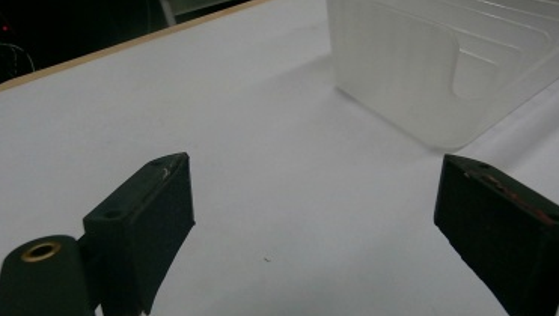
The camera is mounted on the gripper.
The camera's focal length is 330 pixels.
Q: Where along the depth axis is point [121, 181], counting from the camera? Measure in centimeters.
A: 25.3 centimetres
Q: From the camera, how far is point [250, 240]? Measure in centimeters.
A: 20.5 centimetres
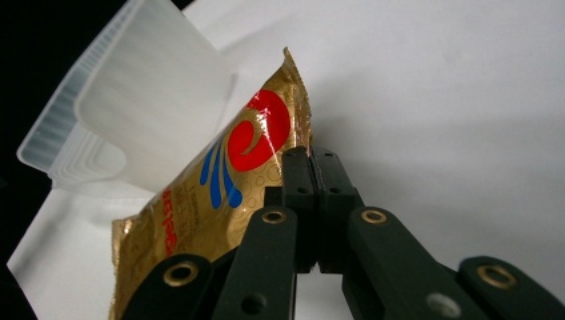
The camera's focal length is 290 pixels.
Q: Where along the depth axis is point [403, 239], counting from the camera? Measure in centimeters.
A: 6.3 centimetres
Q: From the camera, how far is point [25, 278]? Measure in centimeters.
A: 40.1 centimetres
